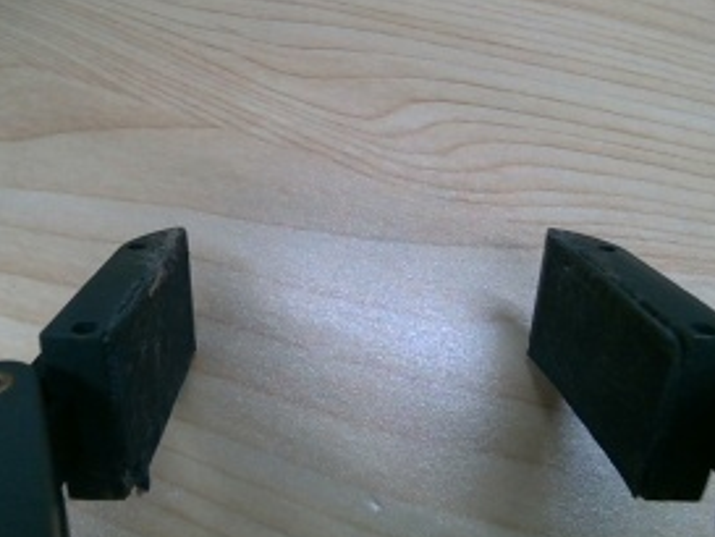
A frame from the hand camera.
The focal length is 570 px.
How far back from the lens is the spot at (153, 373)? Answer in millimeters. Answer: around 74 mm
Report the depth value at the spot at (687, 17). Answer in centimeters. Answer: around 15.5 cm
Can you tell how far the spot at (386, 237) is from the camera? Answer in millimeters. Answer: around 118 mm
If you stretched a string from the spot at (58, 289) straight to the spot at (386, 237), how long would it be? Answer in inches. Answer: around 2.6 in
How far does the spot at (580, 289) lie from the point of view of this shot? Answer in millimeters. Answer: around 82 mm
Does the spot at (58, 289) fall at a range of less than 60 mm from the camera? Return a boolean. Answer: false
